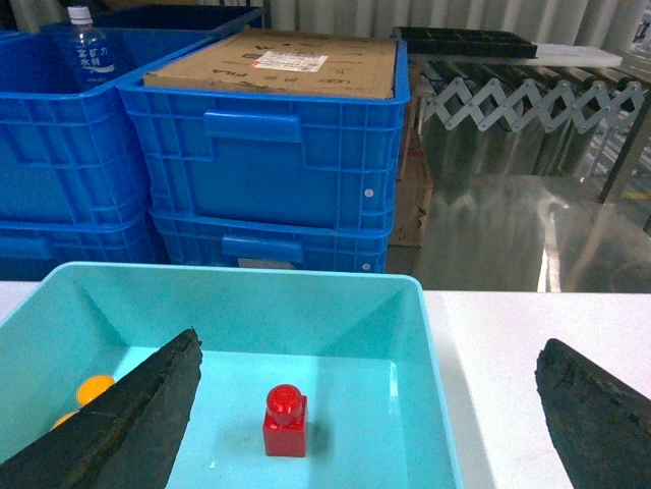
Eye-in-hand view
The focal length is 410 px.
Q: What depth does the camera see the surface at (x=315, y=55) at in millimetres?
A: approximately 653 millimeters
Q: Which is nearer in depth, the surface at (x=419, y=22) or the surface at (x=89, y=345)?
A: the surface at (x=89, y=345)
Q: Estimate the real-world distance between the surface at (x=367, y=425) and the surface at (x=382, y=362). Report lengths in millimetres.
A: approximately 68 millimeters
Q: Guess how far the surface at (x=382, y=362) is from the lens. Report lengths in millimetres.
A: approximately 398 millimeters
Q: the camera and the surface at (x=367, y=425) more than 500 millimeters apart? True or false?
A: false
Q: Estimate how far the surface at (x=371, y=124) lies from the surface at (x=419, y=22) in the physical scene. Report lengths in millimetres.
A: approximately 1605 millimeters
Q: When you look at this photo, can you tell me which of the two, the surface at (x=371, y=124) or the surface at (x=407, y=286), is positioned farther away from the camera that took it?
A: the surface at (x=371, y=124)
